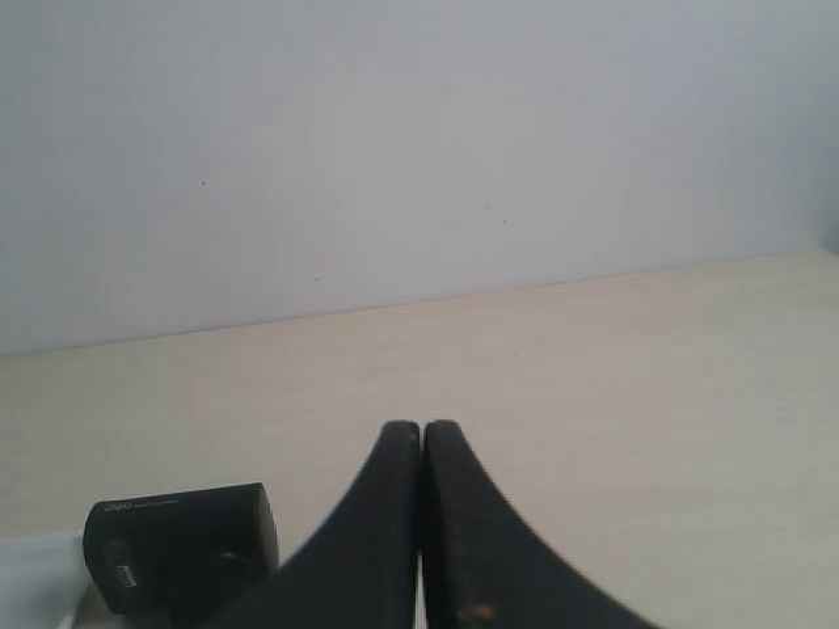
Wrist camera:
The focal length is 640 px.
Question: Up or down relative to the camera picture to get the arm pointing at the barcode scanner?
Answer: Down in the wrist-cam view.

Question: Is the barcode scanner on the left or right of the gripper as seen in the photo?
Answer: The barcode scanner? left.

